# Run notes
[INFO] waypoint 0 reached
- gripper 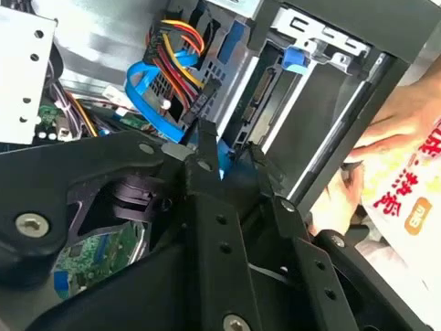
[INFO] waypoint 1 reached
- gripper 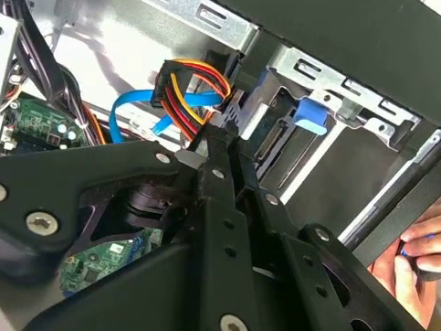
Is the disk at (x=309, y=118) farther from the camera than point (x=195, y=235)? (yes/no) Yes.
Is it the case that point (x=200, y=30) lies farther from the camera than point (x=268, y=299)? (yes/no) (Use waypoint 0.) Yes.
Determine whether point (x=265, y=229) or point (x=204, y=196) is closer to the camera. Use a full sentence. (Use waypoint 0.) Weighing point (x=265, y=229) against point (x=204, y=196) for camera distance, the nearer is point (x=204, y=196).
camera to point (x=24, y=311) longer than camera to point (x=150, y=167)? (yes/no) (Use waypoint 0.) No.
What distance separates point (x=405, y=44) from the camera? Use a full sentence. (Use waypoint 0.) Relative to the camera, point (x=405, y=44) sits at a depth of 23.6 cm.
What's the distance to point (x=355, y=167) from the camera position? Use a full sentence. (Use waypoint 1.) From the look of it, point (x=355, y=167) is 24.6 cm from the camera.
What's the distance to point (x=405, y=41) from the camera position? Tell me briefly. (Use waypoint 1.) Point (x=405, y=41) has a depth from the camera of 15.3 cm.
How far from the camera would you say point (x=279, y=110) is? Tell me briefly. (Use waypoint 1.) The camera is separated from point (x=279, y=110) by 19.2 cm.
